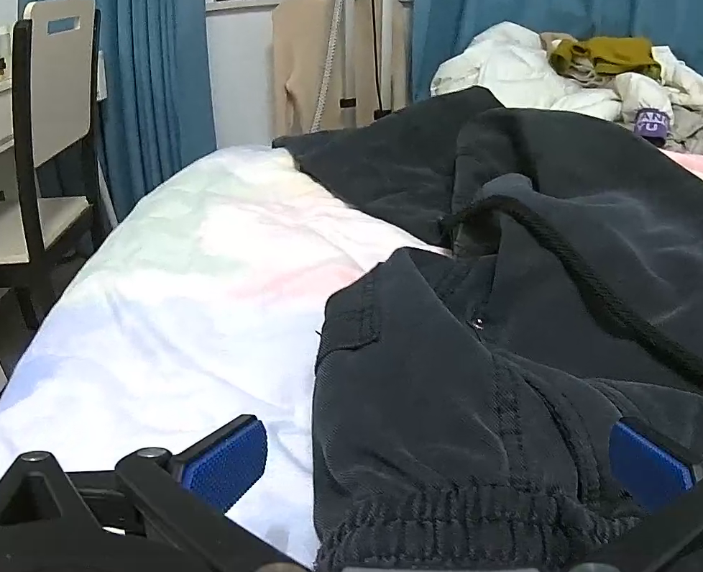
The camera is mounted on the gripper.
Q1. Work out how far pixel (556, 57) is from the camera's viewpoint.
A1. Estimated at 50.8 inches.

Q2. Pixel (293, 531) to pixel (699, 501), how far?
A2. That's roughly 7.6 inches.

Q3. please estimate depth for pixel (40, 127)
A3. Somewhere near 39.3 inches.

Q4. Which has more distance from the camera: pixel (293, 531) or pixel (699, 501)?
A4. Pixel (293, 531) is deeper.

Q5. Depth ordering question: pixel (642, 438) in front of pixel (95, 21) relative to the camera?
A5. Yes.

Q6. the depth at pixel (158, 487)?
A6. Looks like 3.3 inches.

